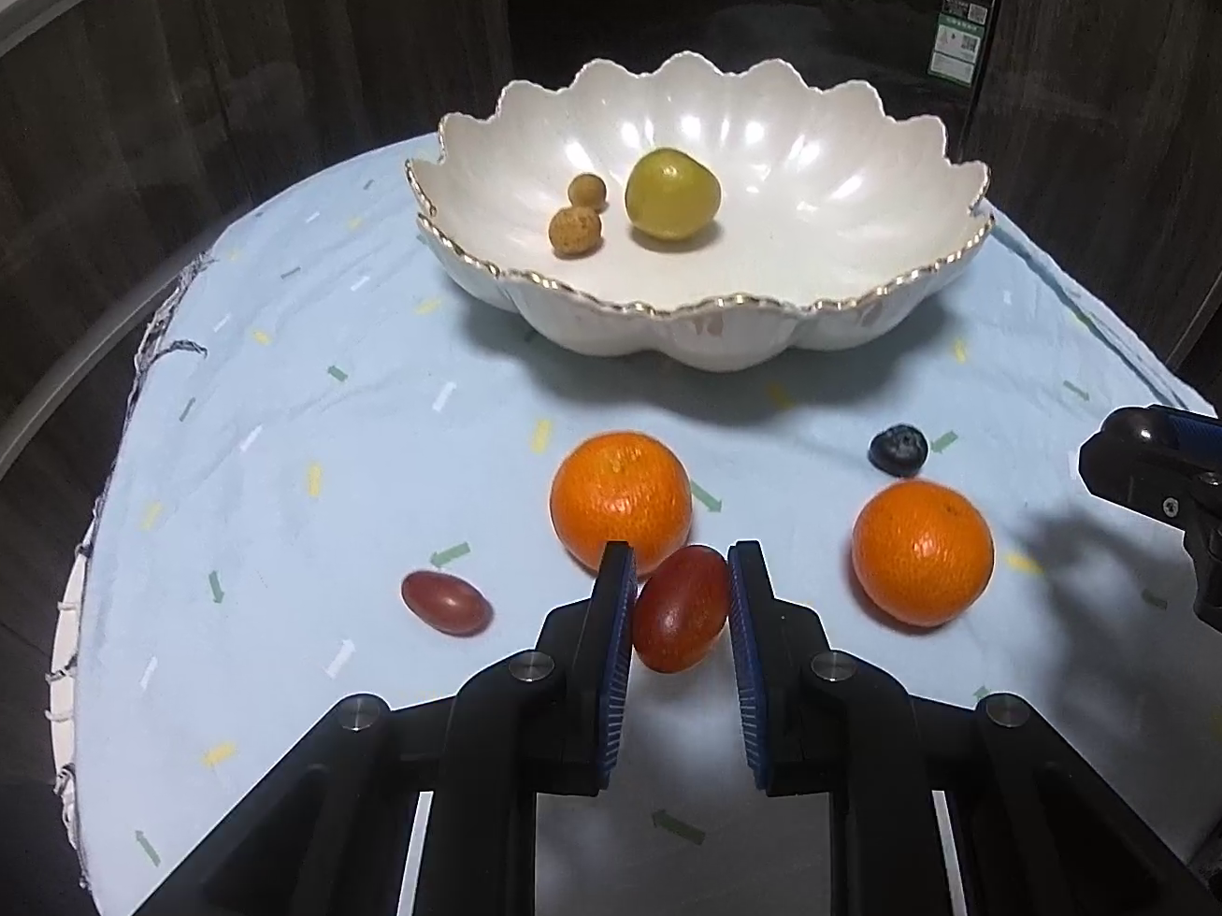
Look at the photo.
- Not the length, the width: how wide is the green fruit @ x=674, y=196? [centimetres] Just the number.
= 4.6
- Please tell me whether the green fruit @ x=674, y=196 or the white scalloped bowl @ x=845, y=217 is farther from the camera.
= white scalloped bowl
